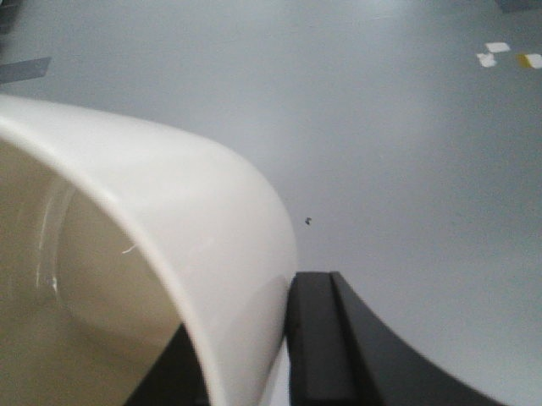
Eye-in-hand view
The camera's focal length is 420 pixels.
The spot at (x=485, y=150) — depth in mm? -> 1312 mm
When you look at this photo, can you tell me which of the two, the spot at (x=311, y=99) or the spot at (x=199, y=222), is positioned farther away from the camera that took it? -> the spot at (x=311, y=99)
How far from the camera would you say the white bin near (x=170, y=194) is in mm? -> 87 mm
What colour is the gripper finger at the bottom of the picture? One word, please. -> Black
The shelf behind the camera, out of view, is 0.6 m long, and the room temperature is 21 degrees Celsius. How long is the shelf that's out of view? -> The shelf is 0.6 m long.
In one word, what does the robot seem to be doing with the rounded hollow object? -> Grasping
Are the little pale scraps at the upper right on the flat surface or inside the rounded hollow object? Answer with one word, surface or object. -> Surface
